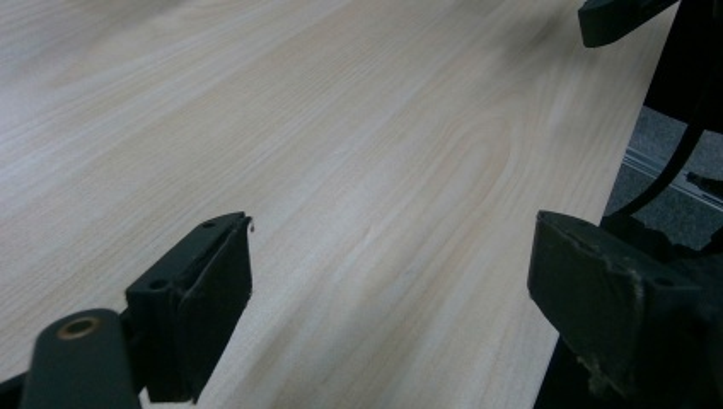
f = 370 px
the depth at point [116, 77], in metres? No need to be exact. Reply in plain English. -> Point [116, 77] appears at a camera distance of 0.18 m.
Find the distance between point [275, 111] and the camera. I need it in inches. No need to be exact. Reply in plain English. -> The depth of point [275, 111] is 7 in.
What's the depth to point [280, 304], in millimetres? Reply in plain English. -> The distance from the camera to point [280, 304] is 131 mm.
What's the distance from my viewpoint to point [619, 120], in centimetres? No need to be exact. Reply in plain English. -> From the lens, point [619, 120] is about 21 cm away.
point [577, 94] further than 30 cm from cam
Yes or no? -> no
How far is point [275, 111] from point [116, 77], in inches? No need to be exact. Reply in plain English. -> Measured in 3D, the distance from point [275, 111] to point [116, 77] is 3 in.
